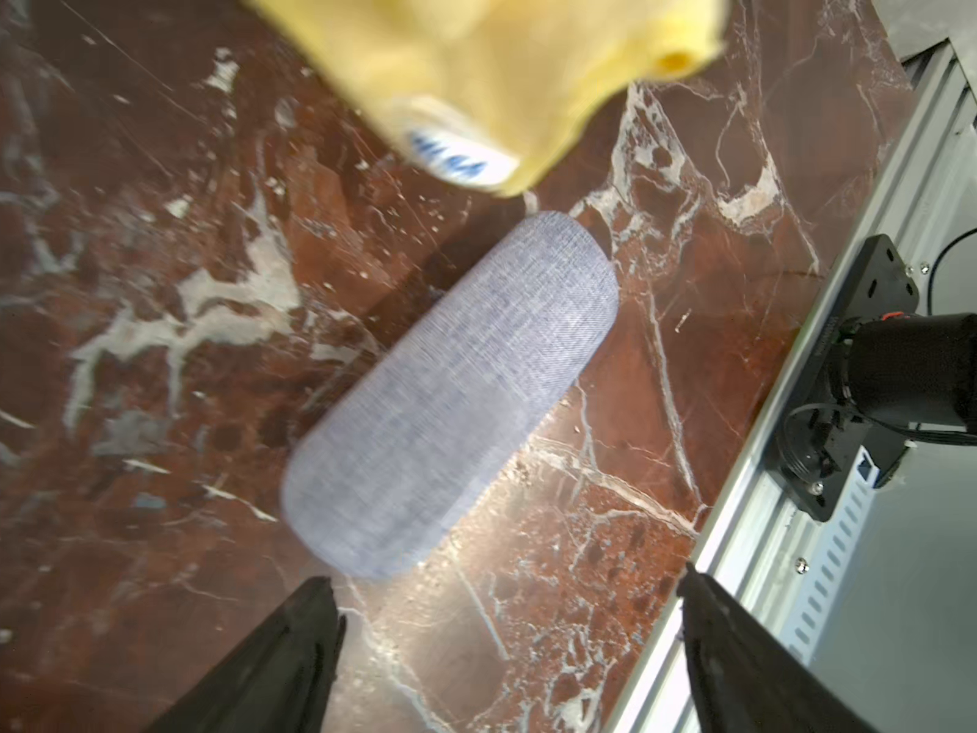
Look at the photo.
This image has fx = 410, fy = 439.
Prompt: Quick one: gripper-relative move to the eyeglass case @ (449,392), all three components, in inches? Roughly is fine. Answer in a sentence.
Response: Move the gripper 1 in left, 0 in up and 3 in forward.

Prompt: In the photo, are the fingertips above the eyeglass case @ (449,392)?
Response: No.

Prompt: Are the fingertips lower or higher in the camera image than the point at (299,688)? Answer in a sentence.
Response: In the camera image, the fingertips appear higher than the point at (299,688).

